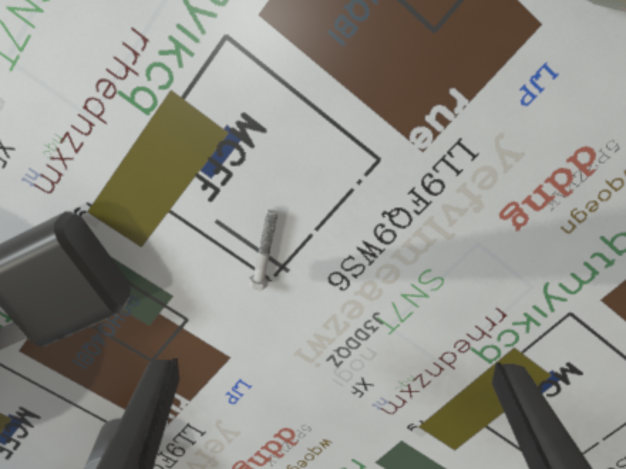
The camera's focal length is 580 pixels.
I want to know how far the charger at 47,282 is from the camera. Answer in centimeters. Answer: 18.4 centimeters from the camera.
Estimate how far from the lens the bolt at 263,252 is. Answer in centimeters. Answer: That's 19.7 centimeters.
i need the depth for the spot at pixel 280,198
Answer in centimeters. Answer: The camera is 19.3 centimeters from the spot at pixel 280,198.
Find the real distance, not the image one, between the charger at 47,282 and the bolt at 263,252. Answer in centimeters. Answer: approx 7.1 centimeters
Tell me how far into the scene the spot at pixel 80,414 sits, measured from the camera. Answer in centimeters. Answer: Somewhere near 23.4 centimeters.
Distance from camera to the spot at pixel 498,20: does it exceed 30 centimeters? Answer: No.
